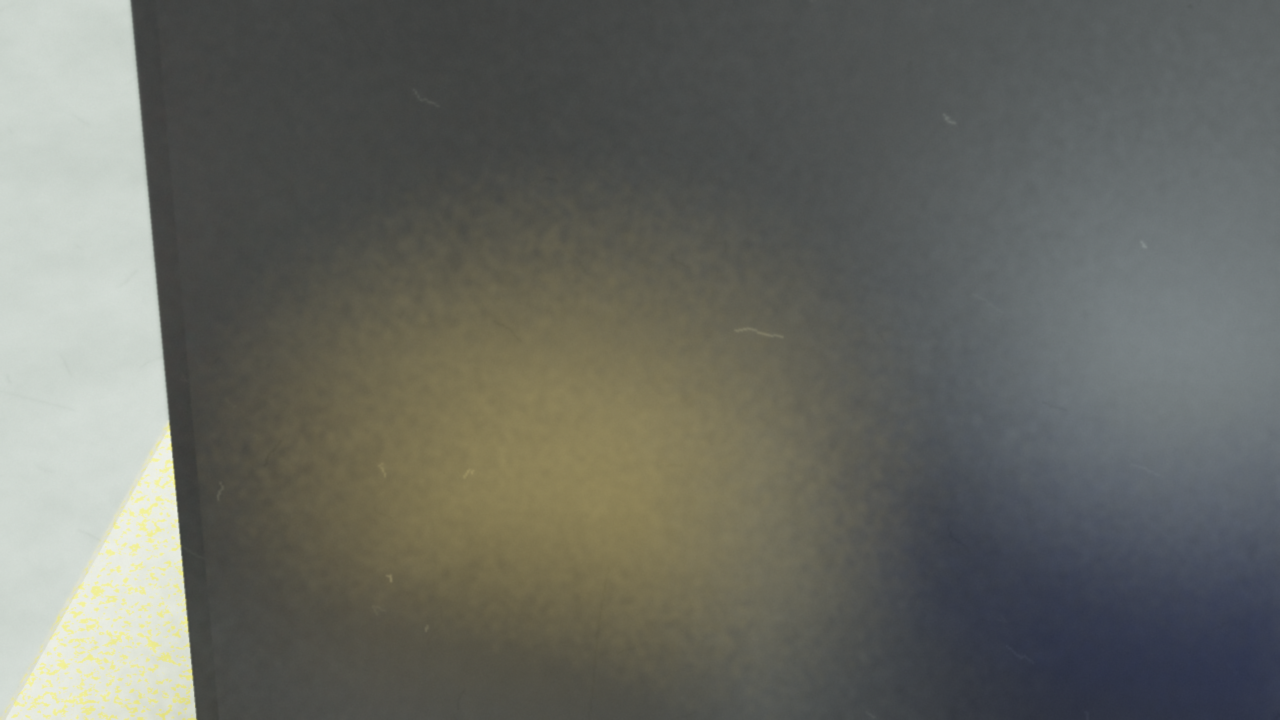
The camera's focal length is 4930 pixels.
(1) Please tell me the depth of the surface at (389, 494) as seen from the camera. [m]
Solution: ~0.534 meters
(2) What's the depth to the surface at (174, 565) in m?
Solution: ~0.862 meters
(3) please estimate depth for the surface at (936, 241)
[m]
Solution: ~0.482 meters
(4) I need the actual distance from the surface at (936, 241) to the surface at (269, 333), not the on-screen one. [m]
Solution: ~0.082 meters
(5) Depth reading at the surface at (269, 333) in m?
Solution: ~0.527 meters
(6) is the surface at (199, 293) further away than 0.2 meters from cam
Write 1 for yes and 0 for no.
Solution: 1
